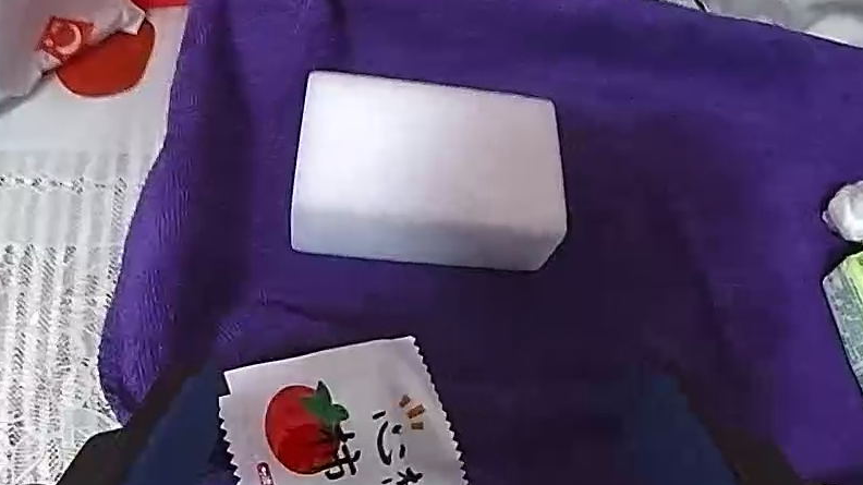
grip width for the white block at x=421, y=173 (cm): 5.4
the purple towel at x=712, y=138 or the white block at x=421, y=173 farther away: purple towel
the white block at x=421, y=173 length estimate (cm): 7.9
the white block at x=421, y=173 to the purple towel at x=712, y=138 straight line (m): 0.140
